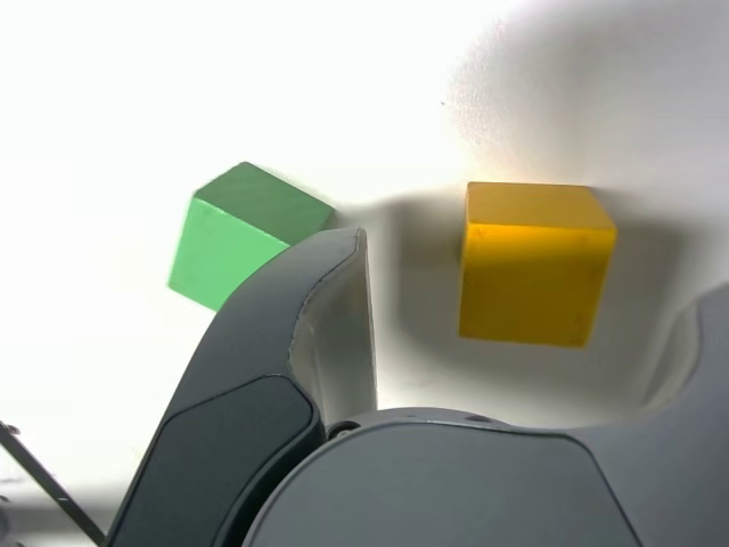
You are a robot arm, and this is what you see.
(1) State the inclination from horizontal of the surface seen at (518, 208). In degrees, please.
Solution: 90 degrees
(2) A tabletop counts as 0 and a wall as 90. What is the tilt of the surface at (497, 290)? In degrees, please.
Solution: 3 degrees
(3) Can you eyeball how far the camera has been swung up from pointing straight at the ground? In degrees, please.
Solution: 31 degrees
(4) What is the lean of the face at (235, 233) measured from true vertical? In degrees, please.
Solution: 86 degrees
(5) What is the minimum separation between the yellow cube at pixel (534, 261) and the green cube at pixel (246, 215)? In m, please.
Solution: 0.050 m
